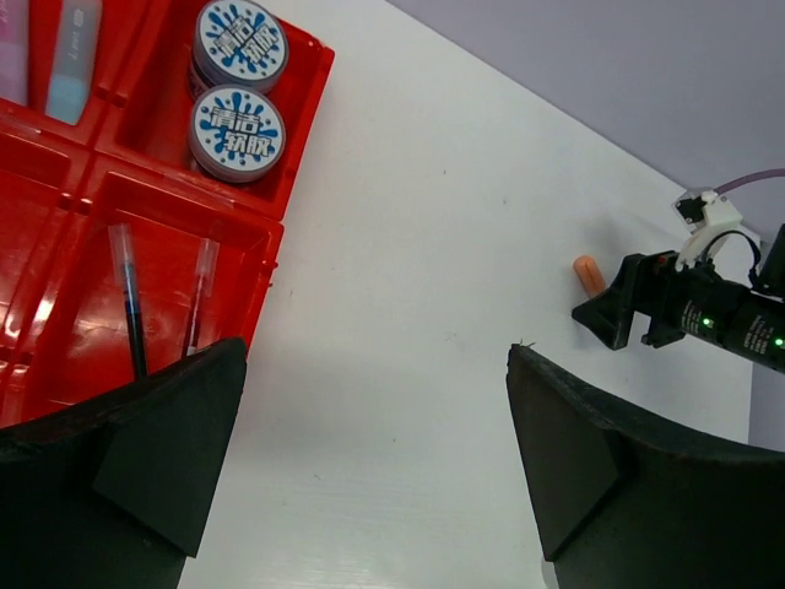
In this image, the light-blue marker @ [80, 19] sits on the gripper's left.
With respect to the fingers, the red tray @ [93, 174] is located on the left.
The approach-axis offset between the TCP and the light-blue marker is 28.3 cm.
